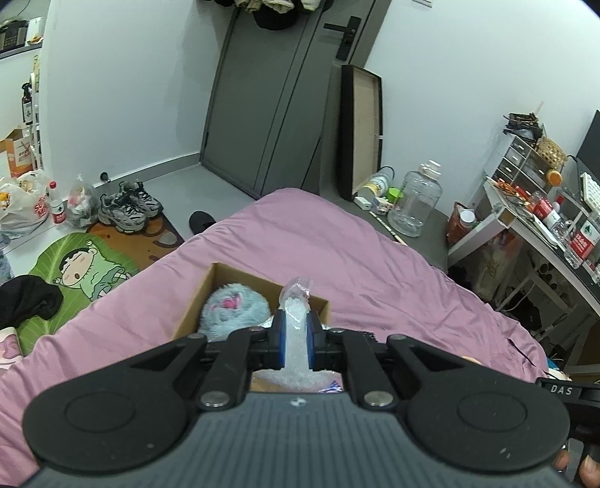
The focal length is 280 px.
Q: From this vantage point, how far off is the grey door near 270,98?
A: 1155 millimeters.
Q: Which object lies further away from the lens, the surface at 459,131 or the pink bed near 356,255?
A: The surface at 459,131.
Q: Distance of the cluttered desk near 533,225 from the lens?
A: 472 millimeters.
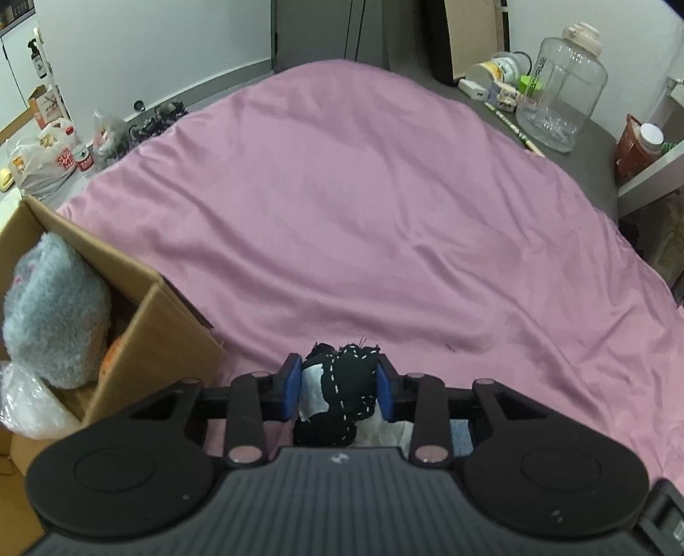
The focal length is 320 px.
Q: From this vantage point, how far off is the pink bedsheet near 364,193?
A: 240 millimeters.
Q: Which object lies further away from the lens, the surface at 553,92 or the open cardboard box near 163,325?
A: The surface at 553,92.
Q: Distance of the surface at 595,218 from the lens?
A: 242 millimeters.
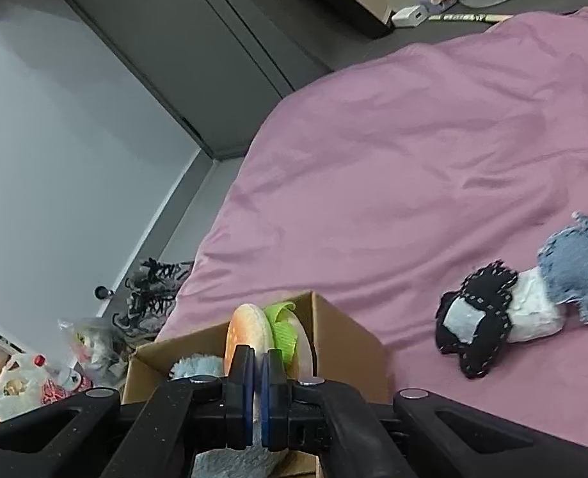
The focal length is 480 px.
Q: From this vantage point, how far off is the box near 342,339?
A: 248 millimeters.
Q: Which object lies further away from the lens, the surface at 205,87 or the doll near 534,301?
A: The surface at 205,87.
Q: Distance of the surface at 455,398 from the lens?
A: 256 millimeters.
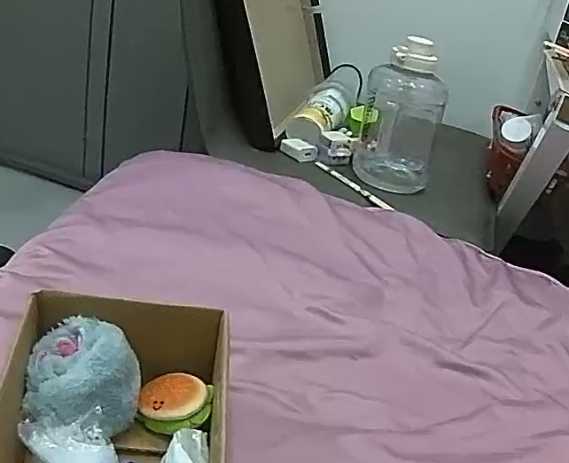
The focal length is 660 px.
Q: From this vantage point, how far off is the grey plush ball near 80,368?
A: 428 millimeters.
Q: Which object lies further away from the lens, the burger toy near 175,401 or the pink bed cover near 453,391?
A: The pink bed cover.
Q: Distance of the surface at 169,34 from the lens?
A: 1332 millimeters.
